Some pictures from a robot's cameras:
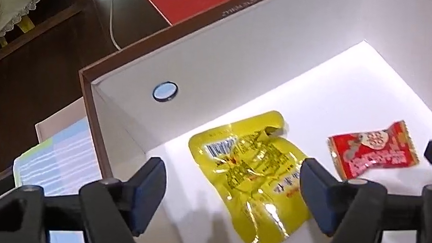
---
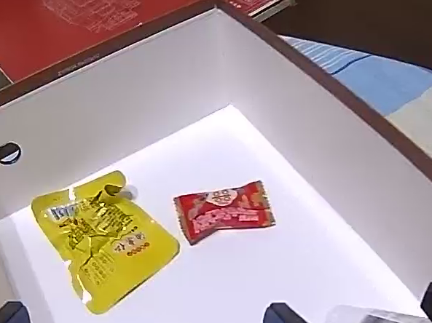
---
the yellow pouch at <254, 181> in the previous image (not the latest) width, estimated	73 millimetres
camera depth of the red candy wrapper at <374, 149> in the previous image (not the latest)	262 millimetres
